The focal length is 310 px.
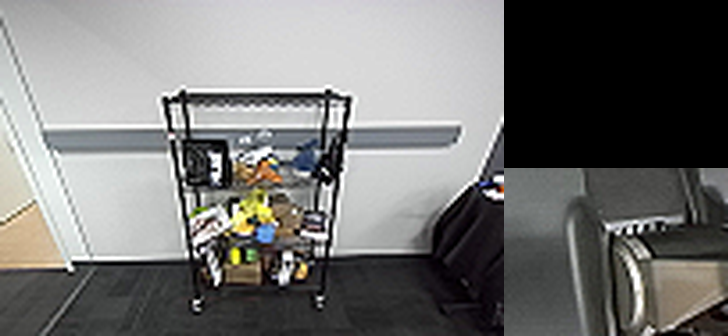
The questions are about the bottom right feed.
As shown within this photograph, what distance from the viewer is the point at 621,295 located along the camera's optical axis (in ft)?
1.311

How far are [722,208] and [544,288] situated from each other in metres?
0.300

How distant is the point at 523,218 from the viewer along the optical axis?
0.388m

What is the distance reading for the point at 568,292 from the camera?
0.410 metres

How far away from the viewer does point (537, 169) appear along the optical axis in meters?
0.401

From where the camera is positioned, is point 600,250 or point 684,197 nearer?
point 600,250

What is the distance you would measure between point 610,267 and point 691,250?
3.90 inches

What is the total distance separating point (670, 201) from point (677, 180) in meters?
0.039

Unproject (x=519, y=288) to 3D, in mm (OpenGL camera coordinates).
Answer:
(-119, -47, -383)

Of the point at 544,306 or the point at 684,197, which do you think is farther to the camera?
the point at 684,197

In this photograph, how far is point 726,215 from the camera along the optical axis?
51.8 centimetres

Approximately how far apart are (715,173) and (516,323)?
0.380m

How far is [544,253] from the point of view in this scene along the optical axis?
39.8cm

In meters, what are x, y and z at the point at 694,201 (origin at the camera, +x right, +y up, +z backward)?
(0.120, 0.081, -0.528)

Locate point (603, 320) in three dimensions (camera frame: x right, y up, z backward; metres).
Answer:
(-0.017, -0.086, -0.412)

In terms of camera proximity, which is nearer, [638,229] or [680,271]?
[680,271]

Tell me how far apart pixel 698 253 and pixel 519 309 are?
0.228 metres

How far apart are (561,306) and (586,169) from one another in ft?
0.674

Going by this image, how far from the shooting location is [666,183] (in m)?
0.524

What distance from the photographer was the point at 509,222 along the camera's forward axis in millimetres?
380

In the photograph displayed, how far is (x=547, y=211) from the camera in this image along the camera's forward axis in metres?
0.404
